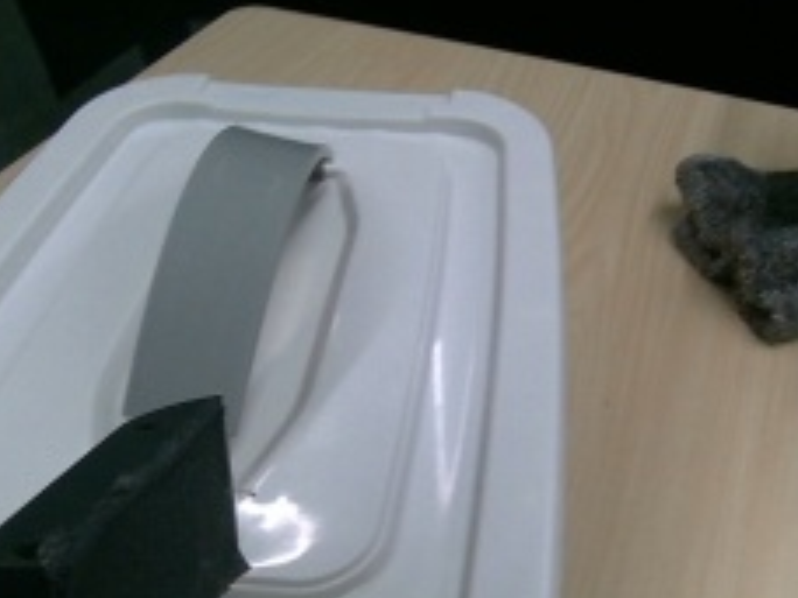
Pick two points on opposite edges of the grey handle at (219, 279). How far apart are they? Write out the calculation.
Physical size ≈ 2.5 cm
Edges: (160, 260), (270, 296)
Apparent size = √((270 - 160)² + (296 - 260)²) = 116 px
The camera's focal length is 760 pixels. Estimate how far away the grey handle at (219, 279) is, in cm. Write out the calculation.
Depth = focal length · physical size / apparent size = 760 · 2.5 / 116 = 16.4 cm
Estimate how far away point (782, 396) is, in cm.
36.5
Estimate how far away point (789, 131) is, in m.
0.529
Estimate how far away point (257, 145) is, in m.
0.187
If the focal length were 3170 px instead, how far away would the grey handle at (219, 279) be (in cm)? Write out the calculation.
Depth = focal length · physical size / apparent size = 3170 · 2.5 / 116 = 68.3 cm
